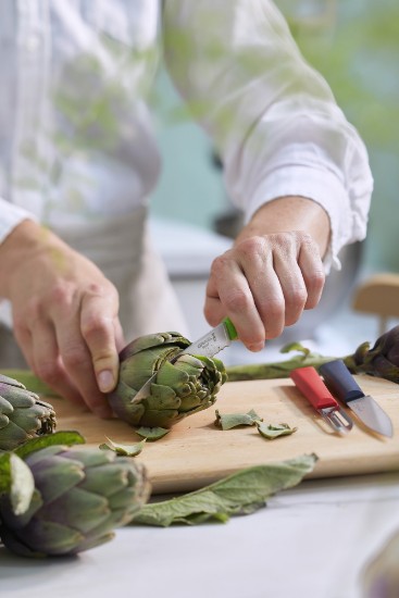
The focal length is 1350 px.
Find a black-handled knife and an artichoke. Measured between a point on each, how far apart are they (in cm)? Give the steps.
Black-handled knife: pixel (356, 397), depth ≈ 110.9 cm
Artichoke: pixel (169, 384), depth ≈ 107.7 cm
Difference across the image ≈ 15.3 cm
Depth difference = 110.9 - 107.7 = 3.2 cm
Straight-line distance = √(difference across the image² + depth difference²) = √(15.3² + 3.2²) = 15.6 cm
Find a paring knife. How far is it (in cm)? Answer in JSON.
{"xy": [199, 349], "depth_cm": 111.9}
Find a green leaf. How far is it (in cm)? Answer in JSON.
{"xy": [228, 494], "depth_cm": 95.7}
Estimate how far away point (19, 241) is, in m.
1.354
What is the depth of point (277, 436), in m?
1.069
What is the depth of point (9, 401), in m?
0.979
